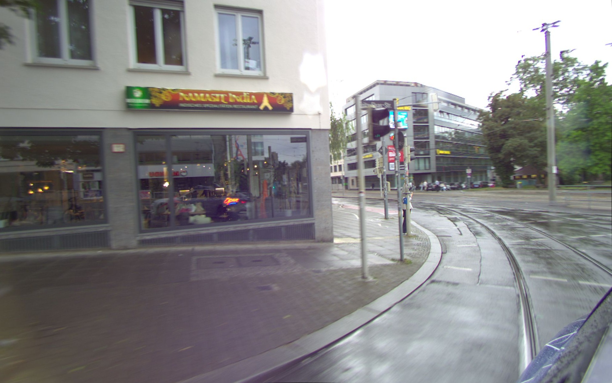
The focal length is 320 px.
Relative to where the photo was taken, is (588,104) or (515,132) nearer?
(588,104)

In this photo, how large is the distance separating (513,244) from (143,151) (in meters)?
11.4

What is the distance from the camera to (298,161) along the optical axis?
32.3ft

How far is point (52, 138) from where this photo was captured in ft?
24.5

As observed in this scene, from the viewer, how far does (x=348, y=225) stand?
1341 centimetres

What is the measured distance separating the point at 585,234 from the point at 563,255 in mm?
3871

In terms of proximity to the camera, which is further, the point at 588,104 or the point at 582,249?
the point at 588,104

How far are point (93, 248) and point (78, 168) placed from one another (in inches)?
185

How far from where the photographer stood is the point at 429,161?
62149 millimetres

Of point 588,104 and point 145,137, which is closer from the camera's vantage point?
point 145,137

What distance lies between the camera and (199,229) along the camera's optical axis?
311 inches

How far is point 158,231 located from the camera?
762 centimetres

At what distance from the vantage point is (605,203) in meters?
20.4

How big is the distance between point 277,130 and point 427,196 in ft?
98.6

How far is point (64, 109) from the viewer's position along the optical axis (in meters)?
7.00

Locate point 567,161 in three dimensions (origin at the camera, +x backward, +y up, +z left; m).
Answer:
(-37.08, 2.98, -31.17)

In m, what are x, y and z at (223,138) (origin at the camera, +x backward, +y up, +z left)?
(-8.59, 1.28, 2.12)

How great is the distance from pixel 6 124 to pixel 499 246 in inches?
463

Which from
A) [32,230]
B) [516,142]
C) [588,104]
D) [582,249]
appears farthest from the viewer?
[516,142]

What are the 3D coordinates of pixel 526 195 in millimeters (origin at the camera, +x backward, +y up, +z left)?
(-30223, -679, -21413)

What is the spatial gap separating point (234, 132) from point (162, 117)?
1732 mm

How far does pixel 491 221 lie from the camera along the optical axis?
13.6 meters

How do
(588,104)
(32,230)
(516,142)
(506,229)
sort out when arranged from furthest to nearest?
(516,142) → (588,104) → (506,229) → (32,230)
